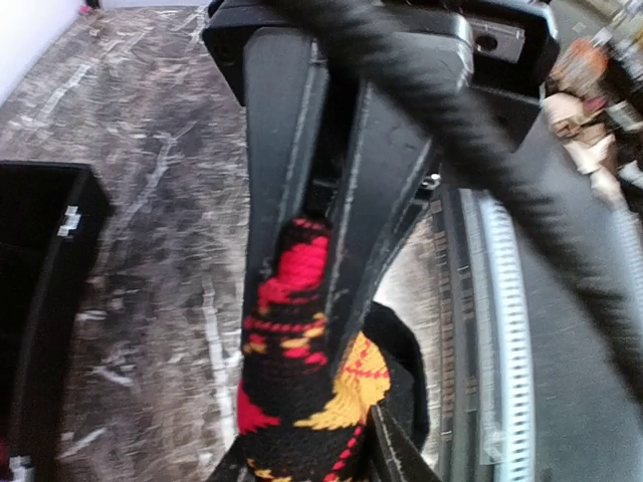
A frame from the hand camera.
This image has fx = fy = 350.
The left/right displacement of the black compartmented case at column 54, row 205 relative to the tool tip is 0.295m to the left.
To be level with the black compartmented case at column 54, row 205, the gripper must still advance 0.238m.
